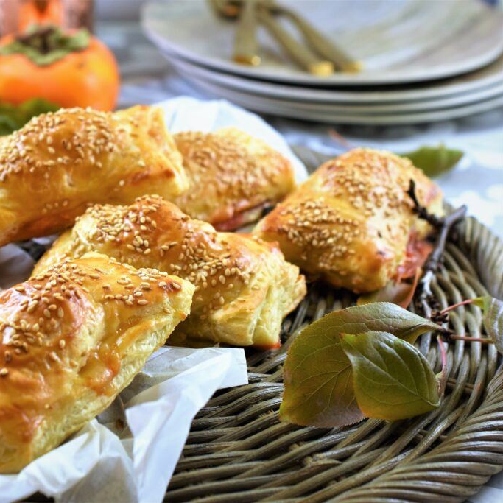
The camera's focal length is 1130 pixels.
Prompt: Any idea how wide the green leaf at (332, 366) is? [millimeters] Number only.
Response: 33

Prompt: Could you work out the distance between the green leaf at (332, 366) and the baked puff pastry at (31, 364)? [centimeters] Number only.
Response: 9.6

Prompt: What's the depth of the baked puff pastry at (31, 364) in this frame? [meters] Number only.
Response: 0.341

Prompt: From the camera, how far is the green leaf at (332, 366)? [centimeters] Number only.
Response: 36.0

